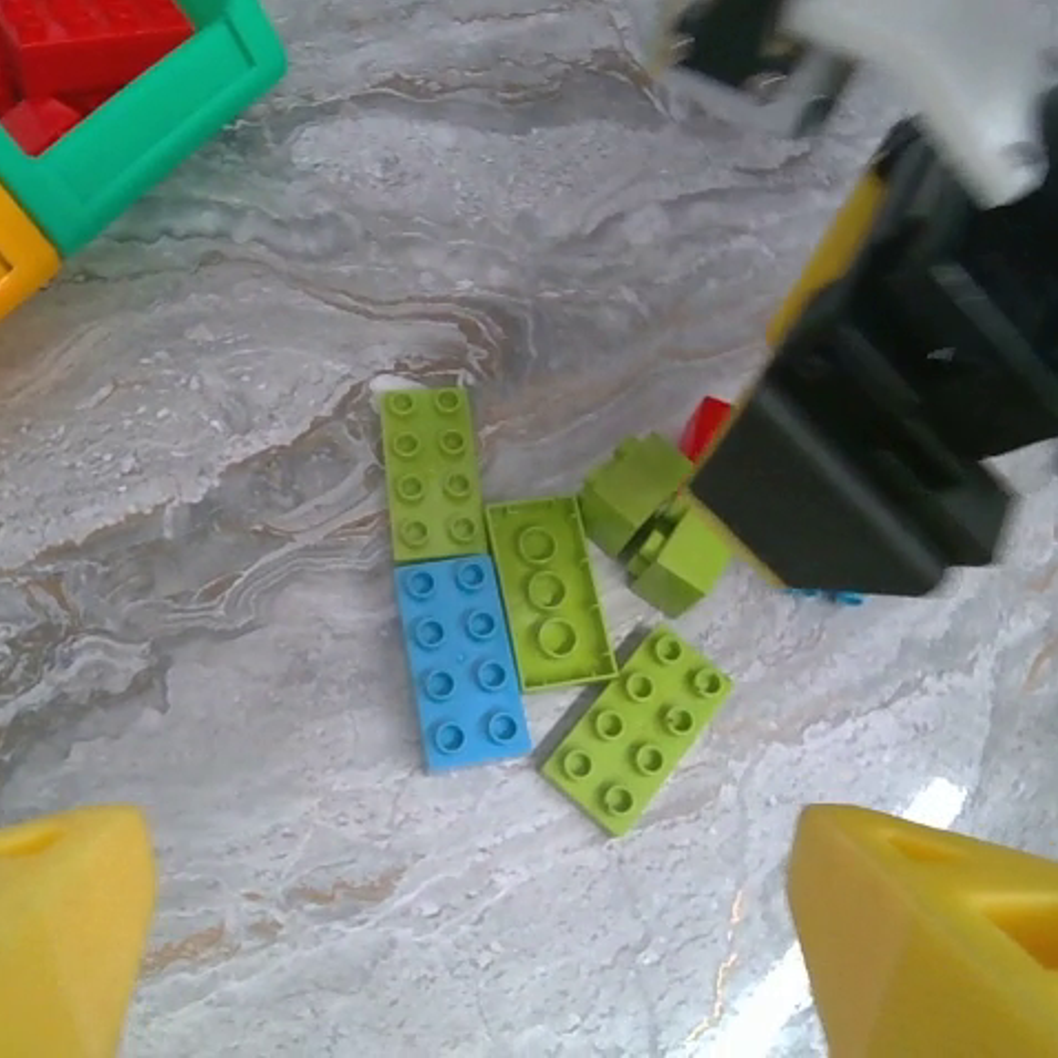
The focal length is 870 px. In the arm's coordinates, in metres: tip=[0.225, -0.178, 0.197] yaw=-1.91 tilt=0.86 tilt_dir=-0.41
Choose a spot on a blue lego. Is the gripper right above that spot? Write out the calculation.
Blue lego: pixel (450, 598)
Spot straight below the gripper: (423, 885)
Error right in the image ≈ 0.006 m
Error up in the image ≈ 0.084 m
Image right, in the arm's axes = (cos(yaw), sin(yaw)) = (cos(-1.91), sin(-1.91)) = (-0.333, -0.943)
Image up, in the arm's axes = (-sin(yaw), cos(yaw)) = (0.943, -0.333)
Move = error right × image right + error up × image up = 0.006 × (-0.333, -0.943) + 0.084 × (0.943, -0.333) = (0.077, -0.034) m
New position = tip + move = (0.225, -0.178) + (0.077, -0.034) = (0.302, -0.212) m
Distance to move = √(0.077² + (-0.034)²) = 0.084 m
Lined up (within 0.02 m)? 0.084 ≥ 0.02, so no
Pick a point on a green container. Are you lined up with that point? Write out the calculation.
Green container: pixel (125, 149)
Spot straight below the gripper: (423, 885)
Error right in the image ≈ -0.108 m
Error up in the image ≈ 0.234 m
Image right, in the arm's axes = (cos(yaw), sin(yaw)) = (cos(-1.91), sin(-1.91)) = (-0.333, -0.943)
Image up, in the arm's axes = (-sin(yaw), cos(yaw)) = (0.943, -0.333)
Move = error right × image right + error up × image up = -0.108 × (-0.333, -0.943) + 0.234 × (0.943, -0.333) = (0.257, 0.024) m
New position = tip + move = (0.225, -0.178) + (0.257, 0.024) = (0.482, -0.154) m
Distance to move = √(0.257² + 0.024²) = 0.258 m
Lined up (within 0.02 m)? 0.258 ≥ 0.02, so no
